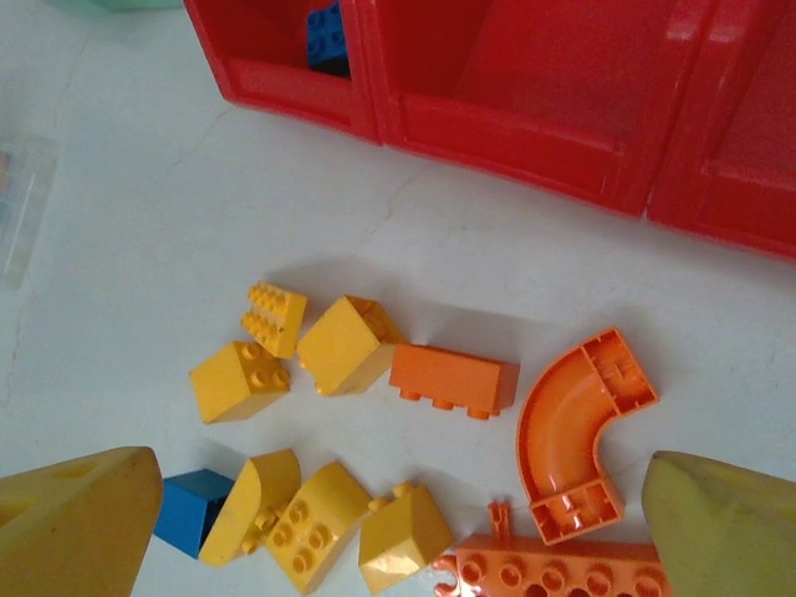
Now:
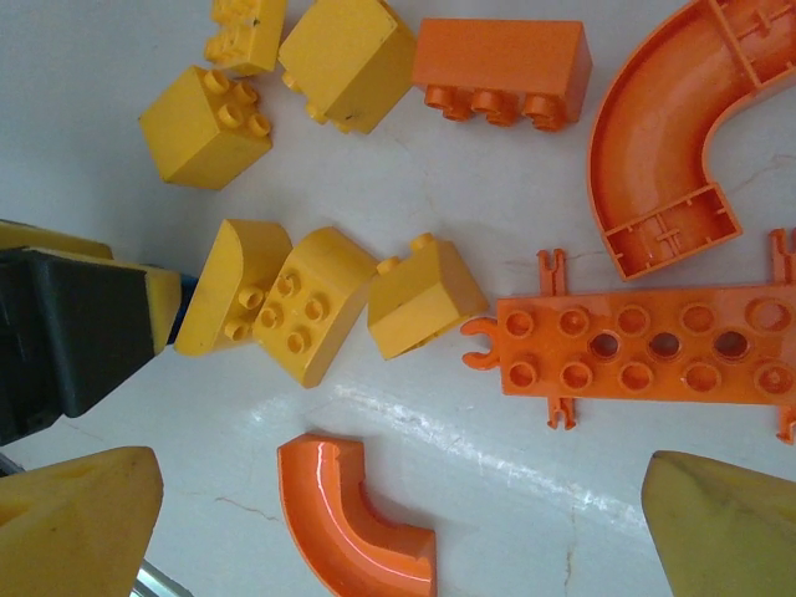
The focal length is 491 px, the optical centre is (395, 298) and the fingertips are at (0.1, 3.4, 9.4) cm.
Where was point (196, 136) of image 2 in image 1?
[232, 395]
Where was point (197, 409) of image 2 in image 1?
out of view
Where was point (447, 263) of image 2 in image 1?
[419, 511]
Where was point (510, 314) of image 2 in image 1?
[465, 564]
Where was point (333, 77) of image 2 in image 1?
[335, 371]
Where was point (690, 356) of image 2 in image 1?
out of view
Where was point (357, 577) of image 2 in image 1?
out of view
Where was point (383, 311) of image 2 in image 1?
[370, 553]
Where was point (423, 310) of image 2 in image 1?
[399, 558]
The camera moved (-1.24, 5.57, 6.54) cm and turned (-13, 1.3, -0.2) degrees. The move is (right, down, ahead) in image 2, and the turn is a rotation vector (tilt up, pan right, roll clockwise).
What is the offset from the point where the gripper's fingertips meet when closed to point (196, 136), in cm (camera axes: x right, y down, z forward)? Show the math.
Same point in image 1: (232, 395)
Lens distortion: small
With the camera's turn undone = (232, 395) rotated by (13, -1.3, 0.2) degrees = (222, 282)
Shift in y = 282 − 136 = 146 px
Pixels from centre = 282 − 298 = -16 px
Depth = (focal length × move down − pixels from centre × move ahead) ÷ shift = (491 × 5.57 − (-16) × 6.54) ÷ 146 = (2734.87 − (-104.64)) ÷ 146 = 2839.51 ÷ 146 = 19.4 cm
Right of the camera = (x − centre x) × depth ÷ focal length = (196 − 395) × 19.4 ÷ 491 = -7.9 cm
Down from the camera = (y − centre y) × depth ÷ focal length = (136 − 298) × 19.4 ÷ 491 = -6.4 cm
From the fingertips = (right, down, depth) − fingertips = (-7.9, -6.4, 19.4) − (0.1, 3.4, 9.4) = (-8.0, -9.8, 10.0) cm
Between the fingers? no
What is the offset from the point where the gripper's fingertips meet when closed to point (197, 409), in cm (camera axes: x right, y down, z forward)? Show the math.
Same point in image 1: out of view, so can't triangulate
Estimated depth ≈ 25.1 cm
Right of the camera = (x − centre x) × depth ÷ focal length = (197 − 395) × 25.1 ÷ 491 = -10.1 cm
Down from the camera = (y − centre y) × depth ÷ focal length = (409 − 298) × 25.1 ÷ 491 = 5.7 cm
From the fingertips = (right, down, depth) − fingertips = (-10.1, 5.7, 25.1) − (0.1, 3.4, 9.4) = (-10.2, 2.3, 15.7) cm
Between the fingers? no
